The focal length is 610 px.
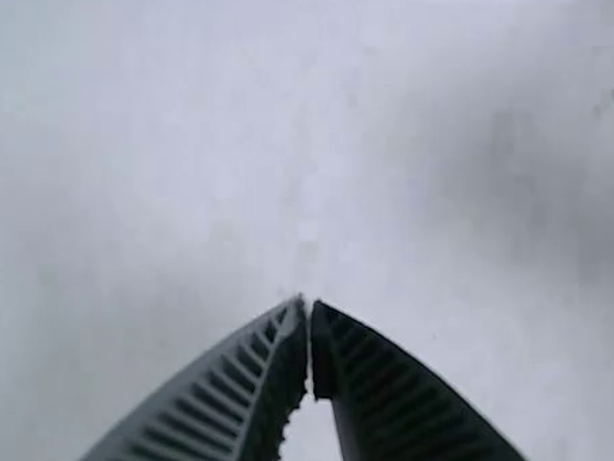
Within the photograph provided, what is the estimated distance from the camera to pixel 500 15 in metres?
0.22

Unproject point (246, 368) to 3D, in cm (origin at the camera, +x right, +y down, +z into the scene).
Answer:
(-1.1, 2.4, 10.9)

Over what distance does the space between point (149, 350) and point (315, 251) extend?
0.210 ft

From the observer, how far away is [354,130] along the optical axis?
220 millimetres

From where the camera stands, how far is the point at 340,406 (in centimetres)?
10.4

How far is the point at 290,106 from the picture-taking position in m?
0.23

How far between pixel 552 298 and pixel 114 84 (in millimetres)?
182

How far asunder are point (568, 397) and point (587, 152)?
0.08 m

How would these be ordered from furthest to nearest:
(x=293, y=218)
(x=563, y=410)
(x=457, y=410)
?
(x=293, y=218)
(x=563, y=410)
(x=457, y=410)

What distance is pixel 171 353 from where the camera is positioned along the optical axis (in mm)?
209

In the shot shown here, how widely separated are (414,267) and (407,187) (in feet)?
0.09

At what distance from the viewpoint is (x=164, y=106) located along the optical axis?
0.24 meters

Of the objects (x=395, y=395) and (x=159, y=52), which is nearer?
(x=395, y=395)

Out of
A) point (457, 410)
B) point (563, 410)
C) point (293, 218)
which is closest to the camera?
point (457, 410)

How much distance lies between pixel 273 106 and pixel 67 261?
9.3cm

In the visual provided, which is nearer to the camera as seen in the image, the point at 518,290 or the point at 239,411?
the point at 239,411

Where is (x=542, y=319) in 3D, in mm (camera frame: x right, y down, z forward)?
(73, 28, 189)

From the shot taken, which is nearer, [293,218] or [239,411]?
[239,411]

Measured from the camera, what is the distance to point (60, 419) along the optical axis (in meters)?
0.21

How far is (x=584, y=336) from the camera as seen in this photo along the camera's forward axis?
18.5cm

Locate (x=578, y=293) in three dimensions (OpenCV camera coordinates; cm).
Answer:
(8.5, 2.0, 18.9)

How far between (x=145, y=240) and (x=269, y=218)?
0.148 ft

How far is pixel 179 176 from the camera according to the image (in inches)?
8.97
